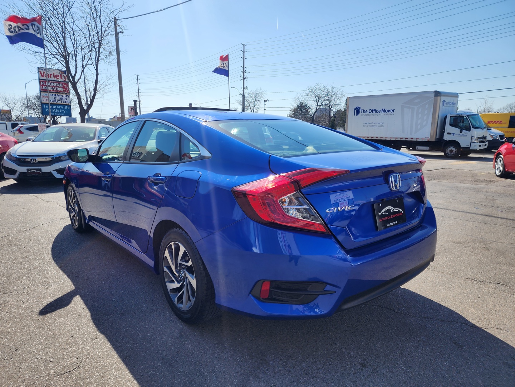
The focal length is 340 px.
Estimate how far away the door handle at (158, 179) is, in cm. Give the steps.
Edge pixels: (147, 179), (166, 179)
Real size ≈ 12.5 cm
Size in the image = 166 - 147 = 19 px
Depth = focal length * real size / size in the image = 340 * 12.5 / 19 = 223.7 cm
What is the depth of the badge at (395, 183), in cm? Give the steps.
Edge pixels: (394, 173), (394, 190)
Real size ≈ 9.8 cm
Size in the image = 190 - 173 = 17 px
Depth = focal length * real size / size in the image = 340 * 9.8 / 17 = 196.0 cm
